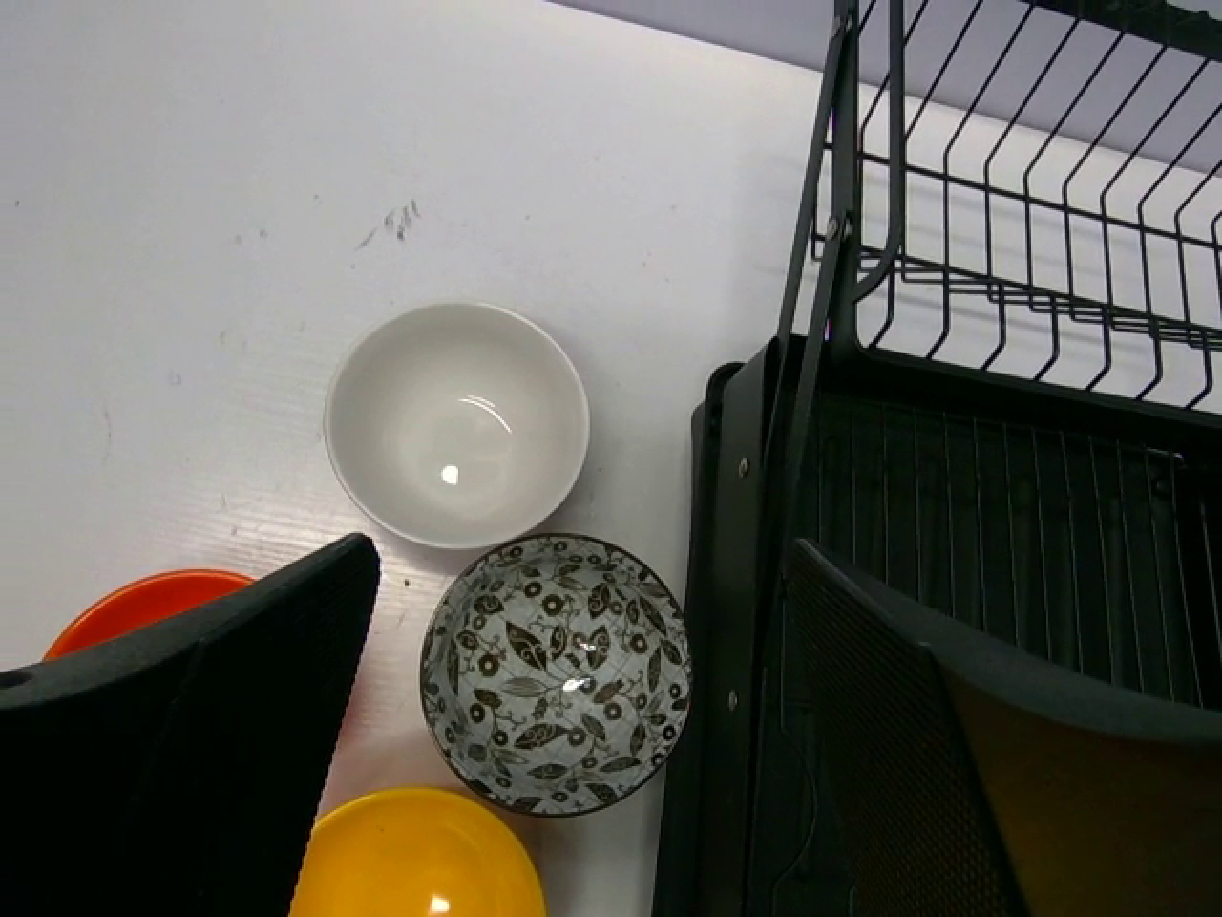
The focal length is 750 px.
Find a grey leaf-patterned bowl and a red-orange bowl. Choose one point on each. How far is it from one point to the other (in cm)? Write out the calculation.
Grey leaf-patterned bowl: at (554, 660), depth ≈ 36.3 cm
Red-orange bowl: at (149, 600), depth ≈ 29.7 cm
Difference across the image ≈ 16.3 cm
Depth difference = 36.3 − 29.7 = 6.6 cm
Straight-line distance = √(difference across the image² + depth difference²) = √(16.3² + 6.6²) = 17.6 cm
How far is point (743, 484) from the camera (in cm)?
31.7
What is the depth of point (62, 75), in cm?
38.7
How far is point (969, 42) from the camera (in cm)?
43.8
